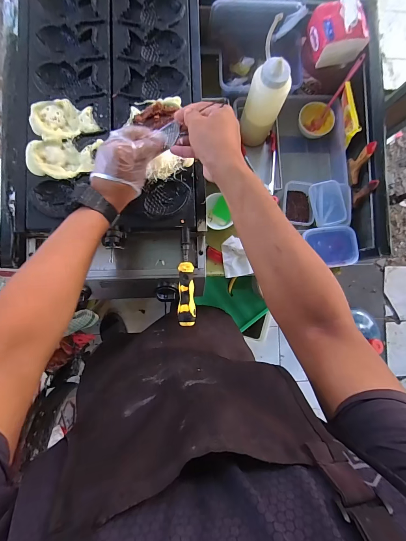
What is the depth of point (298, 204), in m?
0.685
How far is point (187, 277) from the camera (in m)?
0.533
